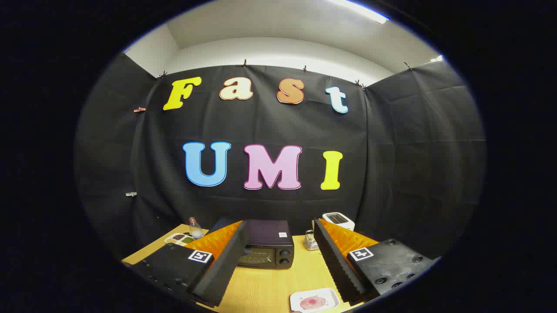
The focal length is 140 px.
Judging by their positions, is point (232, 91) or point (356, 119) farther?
point (356, 119)

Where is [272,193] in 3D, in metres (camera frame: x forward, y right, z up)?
(0.886, -0.066, -0.230)

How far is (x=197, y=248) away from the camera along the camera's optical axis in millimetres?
74

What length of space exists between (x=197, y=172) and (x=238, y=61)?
1075mm

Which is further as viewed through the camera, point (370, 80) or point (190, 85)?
point (370, 80)

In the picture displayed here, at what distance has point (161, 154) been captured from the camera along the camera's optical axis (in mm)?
732

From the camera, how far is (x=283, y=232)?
1.653 ft

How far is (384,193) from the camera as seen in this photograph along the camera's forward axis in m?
0.900

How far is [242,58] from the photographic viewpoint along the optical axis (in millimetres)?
887

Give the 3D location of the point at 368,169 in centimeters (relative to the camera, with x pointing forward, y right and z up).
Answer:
(103.9, 71.9, -7.2)

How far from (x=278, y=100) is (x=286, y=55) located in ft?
2.123

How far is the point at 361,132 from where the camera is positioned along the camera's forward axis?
1.055m

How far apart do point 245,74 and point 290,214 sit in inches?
48.25

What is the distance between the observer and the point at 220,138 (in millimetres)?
835

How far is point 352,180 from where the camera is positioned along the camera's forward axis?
100.9cm

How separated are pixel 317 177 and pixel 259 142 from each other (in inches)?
18.28

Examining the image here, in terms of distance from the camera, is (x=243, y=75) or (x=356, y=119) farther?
(x=356, y=119)

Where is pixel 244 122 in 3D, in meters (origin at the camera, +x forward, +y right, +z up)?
(0.868, -0.244, 0.292)

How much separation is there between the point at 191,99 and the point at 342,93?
4.006 ft

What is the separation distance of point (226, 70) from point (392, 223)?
74.73 inches

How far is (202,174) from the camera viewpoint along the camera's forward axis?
0.810 meters
